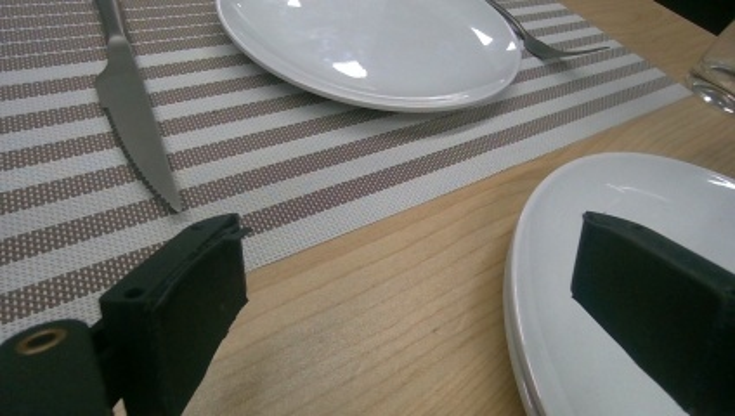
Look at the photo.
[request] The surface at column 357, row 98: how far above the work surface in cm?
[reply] 1.8
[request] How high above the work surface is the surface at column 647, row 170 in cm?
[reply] 2.2
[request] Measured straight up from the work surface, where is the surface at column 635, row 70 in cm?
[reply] 0.0
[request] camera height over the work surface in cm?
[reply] 13.5
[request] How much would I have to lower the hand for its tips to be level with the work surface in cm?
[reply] 4.5
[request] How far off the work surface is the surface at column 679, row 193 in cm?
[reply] 1.7
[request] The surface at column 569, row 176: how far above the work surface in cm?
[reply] 2.5
